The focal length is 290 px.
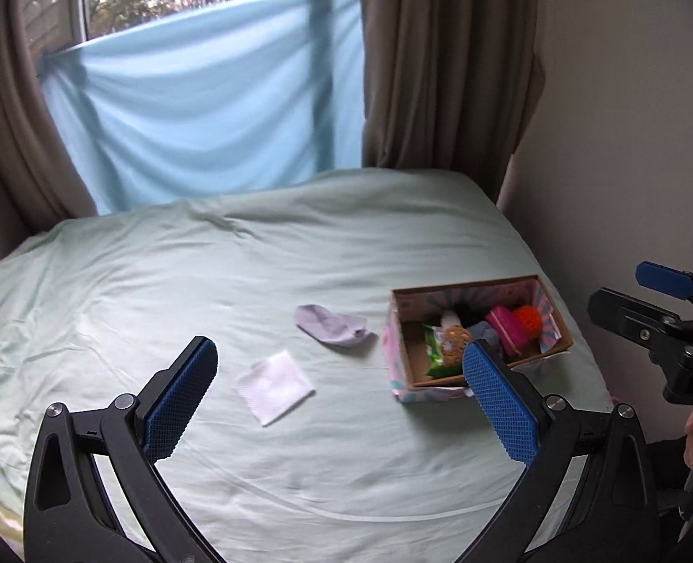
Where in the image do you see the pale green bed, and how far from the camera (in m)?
(294,466), 0.392 m

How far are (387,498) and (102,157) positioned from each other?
1.391m

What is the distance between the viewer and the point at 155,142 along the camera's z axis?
824mm

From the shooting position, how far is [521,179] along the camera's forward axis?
0.837m

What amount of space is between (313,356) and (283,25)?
0.940 meters

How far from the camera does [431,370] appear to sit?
46.8cm

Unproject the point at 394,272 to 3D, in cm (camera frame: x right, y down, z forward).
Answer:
(10.6, -1.9, 63.8)

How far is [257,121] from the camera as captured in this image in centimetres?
87.5

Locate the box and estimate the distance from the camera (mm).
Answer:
[401,370], 427 mm

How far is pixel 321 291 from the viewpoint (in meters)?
0.612

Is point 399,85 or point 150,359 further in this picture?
point 399,85

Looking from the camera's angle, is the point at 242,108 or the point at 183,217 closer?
the point at 183,217

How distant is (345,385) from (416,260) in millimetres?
328

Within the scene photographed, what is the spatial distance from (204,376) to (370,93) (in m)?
0.830

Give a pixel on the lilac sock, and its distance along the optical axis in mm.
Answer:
(332, 330), 552 mm

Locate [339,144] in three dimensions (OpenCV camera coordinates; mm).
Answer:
(-24, -512, 1010)

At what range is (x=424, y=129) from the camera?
31.26 inches

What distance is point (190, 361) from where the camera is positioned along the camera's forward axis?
8.8cm

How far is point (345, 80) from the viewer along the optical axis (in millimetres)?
818

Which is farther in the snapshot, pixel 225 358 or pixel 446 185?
pixel 446 185
